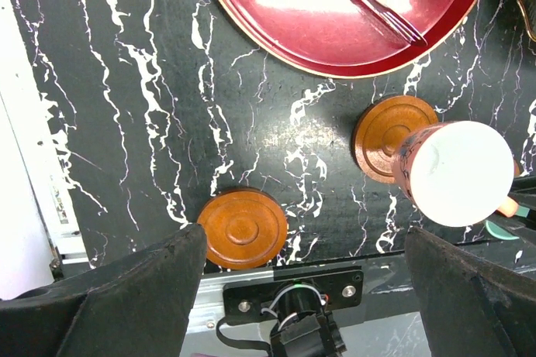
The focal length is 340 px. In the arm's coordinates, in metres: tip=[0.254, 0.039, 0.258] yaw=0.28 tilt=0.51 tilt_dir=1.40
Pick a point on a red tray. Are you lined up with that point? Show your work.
Red tray: at (323, 35)
Where the gripper would land: (253, 117)
Gap right in the image ≈ 0.076 m
Gap up in the image ≈ 0.082 m
Image right, in the arm's axes = (cos(yaw), sin(yaw)) = (cos(0.28), sin(0.28)) = (0.961, 0.276)
Image up, in the arm's axes = (-sin(yaw), cos(yaw)) = (-0.276, 0.961)
Move = gap right × image right + gap up × image up = 0.076 × (0.961, 0.276) + 0.082 × (-0.276, 0.961) = (0.050, 0.100) m
Target = tip + move = (0.254, 0.039) + (0.050, 0.100) = (0.304, 0.139) m
Length of the move = √(0.050² + 0.100²) = 0.112 m
Lined up (within 0.02 m)? 0.112 ≥ 0.02, so no
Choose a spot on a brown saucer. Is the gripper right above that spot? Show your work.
Brown saucer: at (241, 218)
Where the gripper would land: (253, 117)
Gap right in the image ≈ -0.023 m
Gap up in the image ≈ -0.119 m
Image right, in the arm's axes = (cos(yaw), sin(yaw)) = (cos(0.28), sin(0.28)) = (0.961, 0.276)
Image up, in the arm's axes = (-sin(yaw), cos(yaw)) = (-0.276, 0.961)
Move = gap right × image right + gap up × image up = -0.023 × (0.961, 0.276) + (-0.119) × (-0.276, 0.961) = (0.011, -0.121) m
Target = tip + move = (0.254, 0.039) + (0.011, -0.121) = (0.265, -0.082) m
Length of the move = √(0.011² + (-0.121)²) = 0.121 m
Lined up (within 0.02 m)? 0.121 ≥ 0.02, so no
